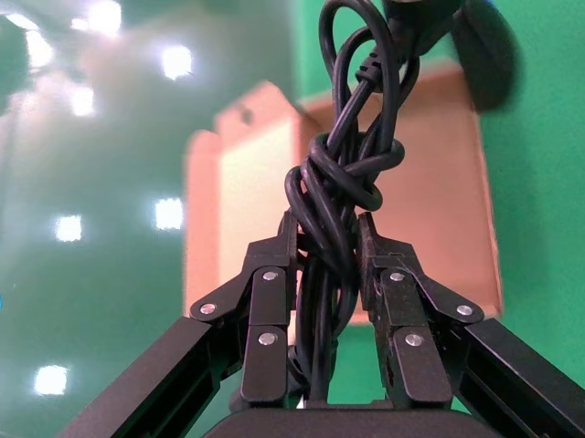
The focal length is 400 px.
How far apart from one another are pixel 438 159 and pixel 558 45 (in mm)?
152

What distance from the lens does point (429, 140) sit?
41.9 centimetres

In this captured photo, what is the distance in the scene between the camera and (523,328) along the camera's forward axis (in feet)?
1.147

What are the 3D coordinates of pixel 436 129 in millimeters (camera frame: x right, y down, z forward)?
(152, -95, 416)

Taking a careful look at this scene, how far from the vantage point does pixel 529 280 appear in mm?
354

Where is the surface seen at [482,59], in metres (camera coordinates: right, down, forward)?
(0.194, -0.163, 0.400)

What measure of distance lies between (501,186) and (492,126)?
6.2 centimetres

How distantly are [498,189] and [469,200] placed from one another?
0.028m

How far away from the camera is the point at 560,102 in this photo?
364 mm

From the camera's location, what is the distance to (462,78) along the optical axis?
40.6 cm

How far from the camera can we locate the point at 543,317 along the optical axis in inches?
13.54

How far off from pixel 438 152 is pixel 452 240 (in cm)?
9.4

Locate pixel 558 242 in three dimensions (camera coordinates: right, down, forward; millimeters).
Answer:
(240, 21, 348)

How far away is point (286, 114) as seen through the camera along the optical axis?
1.554 ft

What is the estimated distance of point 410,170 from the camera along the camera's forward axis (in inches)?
16.66

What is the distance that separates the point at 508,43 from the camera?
15.41 inches

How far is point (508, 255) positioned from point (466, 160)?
0.104m
